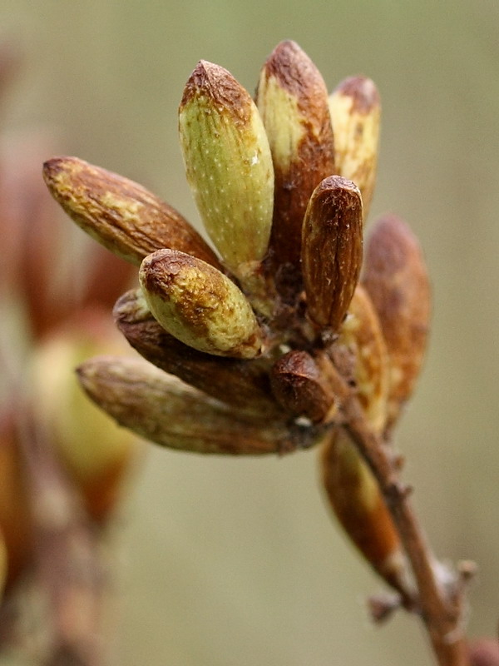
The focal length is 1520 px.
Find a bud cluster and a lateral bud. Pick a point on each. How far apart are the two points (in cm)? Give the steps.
Bud cluster: at (264, 283), depth ≈ 8.3 cm
Lateral bud: at (227, 166), depth ≈ 8.1 cm
Gap across the image ≈ 0.6 cm
Depth gap = 8.3 - 8.1 = 0.2 cm
Total distance = √(gap across the image² + depth gap²) = √(0.6² + 0.2²) = 0.6 cm
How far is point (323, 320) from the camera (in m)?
0.08
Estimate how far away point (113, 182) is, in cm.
8.4
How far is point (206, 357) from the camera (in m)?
0.08
